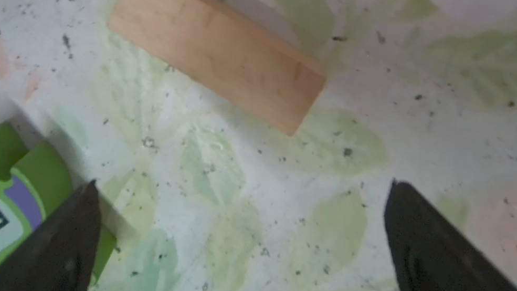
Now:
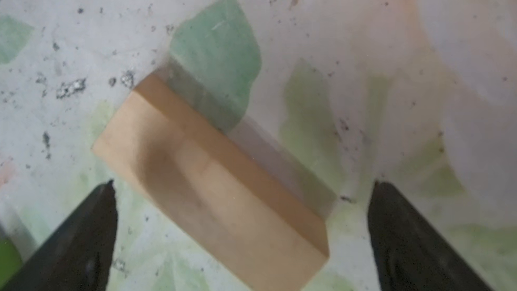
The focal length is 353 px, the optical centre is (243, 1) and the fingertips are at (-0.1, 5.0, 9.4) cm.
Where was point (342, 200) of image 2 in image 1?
[334, 40]
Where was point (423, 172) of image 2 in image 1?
out of view
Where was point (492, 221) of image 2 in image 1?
[465, 31]
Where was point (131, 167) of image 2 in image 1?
[146, 37]
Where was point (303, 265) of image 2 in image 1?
[306, 89]
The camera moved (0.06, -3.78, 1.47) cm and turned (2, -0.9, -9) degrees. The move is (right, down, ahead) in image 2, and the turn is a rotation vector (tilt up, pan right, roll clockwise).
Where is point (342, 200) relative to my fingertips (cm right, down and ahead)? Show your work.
In image 1: (334, 40)
Lens distortion: small
Without the rotation = (334, 40) rotated by (-2, 0.9, 9) degrees = (332, 67)
Shift in y = 67 - 200 = -133 px
Pixels from centre = 67 - 1 = 66 px
Depth = (focal length × move down - pixels from centre × move ahead) / shift = (353 × (-3.78) - 66 × 1.47) / (-133) = (-1334.34 - 97.02) / (-133) = -1431.36 / (-133) = 10.8 cm
Right of the camera ≈ 3.0 cm
Down from the camera ≈ 5.7 cm
Offset = (right, down, depth) - fingertips = (3.0, 5.7, 10.8) - (-0.1, 5.0, 9.4) = (3.1, 0.7, 1.4) cm
Between the fingers? maybe
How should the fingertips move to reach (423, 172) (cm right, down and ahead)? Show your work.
In image 1: out of view, so can't triangulate
Estimated depth ≈ 11.2 cm
Right of the camera ≈ 5.7 cm
Down from the camera ≈ 5.0 cm
Offset = (right, down, depth) - fingertips = (5.7, 5.0, 11.2) - (-0.1, 5.0, 9.4) = (5.8, 0.0, 1.8) cm
Between the fingers? no
